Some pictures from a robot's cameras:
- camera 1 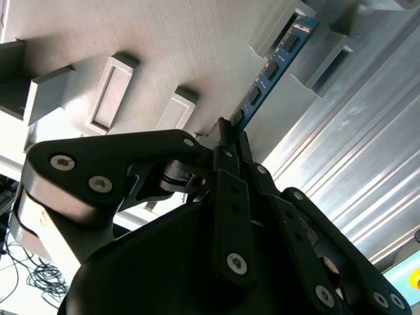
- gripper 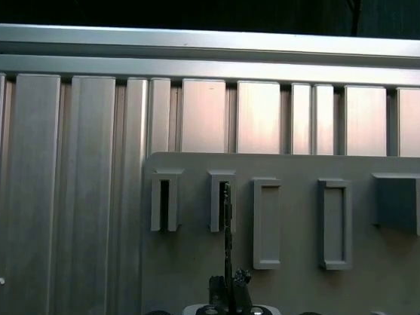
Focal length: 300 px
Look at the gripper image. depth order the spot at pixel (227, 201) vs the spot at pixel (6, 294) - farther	spot at pixel (6, 294)
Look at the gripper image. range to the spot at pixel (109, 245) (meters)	0.204
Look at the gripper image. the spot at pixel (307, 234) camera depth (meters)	0.204
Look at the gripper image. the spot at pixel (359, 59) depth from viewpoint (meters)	0.221
